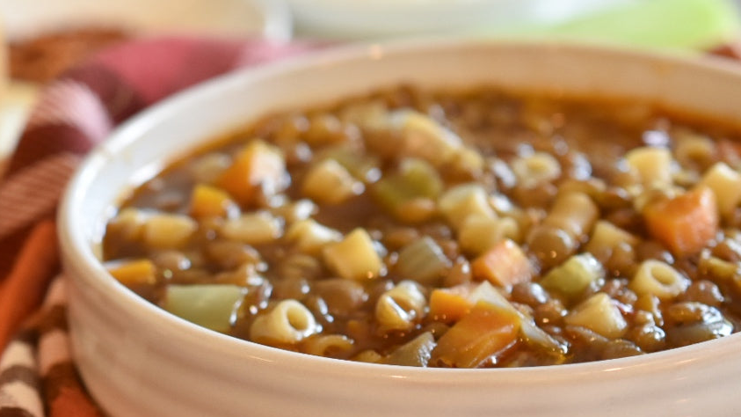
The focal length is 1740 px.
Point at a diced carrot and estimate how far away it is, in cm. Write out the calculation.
Pixel: (477, 337)
Endpoints: (436, 358), (512, 318)
Apparent size = sqrt((512 - 436)^2 + (358 - 318)^2) = 86 px
Actual size: about 1.4 cm
Distance from the camera = focal length * actual size / apparent size = 1740 * 1.4 / 86 = 28.3 cm
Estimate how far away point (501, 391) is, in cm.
25.6
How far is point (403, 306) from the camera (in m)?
0.297
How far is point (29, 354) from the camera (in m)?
0.334
